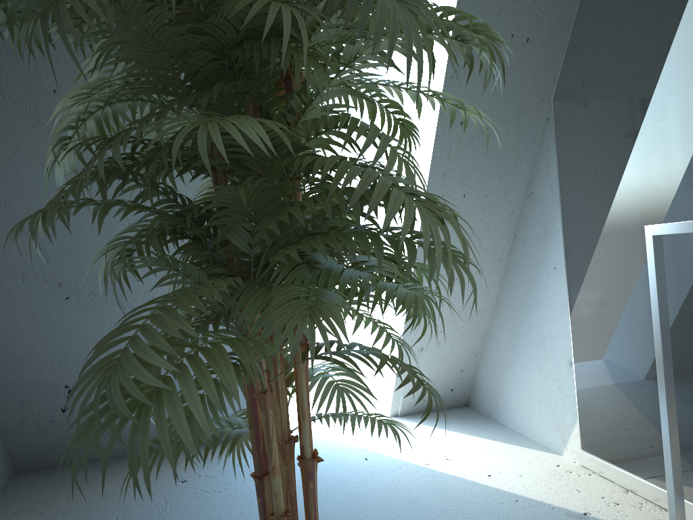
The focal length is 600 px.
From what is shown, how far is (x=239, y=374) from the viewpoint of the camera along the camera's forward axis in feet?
3.34

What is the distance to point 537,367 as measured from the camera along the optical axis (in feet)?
8.15

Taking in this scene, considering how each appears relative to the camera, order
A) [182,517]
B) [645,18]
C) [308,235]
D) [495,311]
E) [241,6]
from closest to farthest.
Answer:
[241,6], [308,235], [645,18], [182,517], [495,311]

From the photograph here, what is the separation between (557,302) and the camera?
2299 mm

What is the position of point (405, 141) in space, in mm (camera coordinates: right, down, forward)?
(132, -269, 1358)

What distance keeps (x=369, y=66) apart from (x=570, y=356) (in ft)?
5.28

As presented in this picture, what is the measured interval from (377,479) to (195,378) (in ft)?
4.77

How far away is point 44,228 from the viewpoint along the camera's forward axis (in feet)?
3.39

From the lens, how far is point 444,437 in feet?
8.88

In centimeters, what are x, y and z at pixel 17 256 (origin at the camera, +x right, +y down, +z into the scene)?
(-115, -1, 210)

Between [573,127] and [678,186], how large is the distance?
0.53 meters

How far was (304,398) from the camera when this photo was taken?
1.11 m

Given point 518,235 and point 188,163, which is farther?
point 518,235

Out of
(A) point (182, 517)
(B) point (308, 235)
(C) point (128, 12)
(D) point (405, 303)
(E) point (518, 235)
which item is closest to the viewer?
(C) point (128, 12)

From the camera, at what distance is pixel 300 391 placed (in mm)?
1112

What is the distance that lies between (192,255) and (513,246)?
167 cm

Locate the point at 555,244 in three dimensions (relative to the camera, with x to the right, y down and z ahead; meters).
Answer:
(0.80, -0.06, 2.28)

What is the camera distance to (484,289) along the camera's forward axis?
274 centimetres

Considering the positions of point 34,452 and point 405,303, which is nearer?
point 405,303

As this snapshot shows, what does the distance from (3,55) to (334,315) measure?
150 cm

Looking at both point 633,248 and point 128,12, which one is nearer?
point 128,12

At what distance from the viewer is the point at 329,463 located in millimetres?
2493

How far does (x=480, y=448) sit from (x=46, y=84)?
82.5 inches
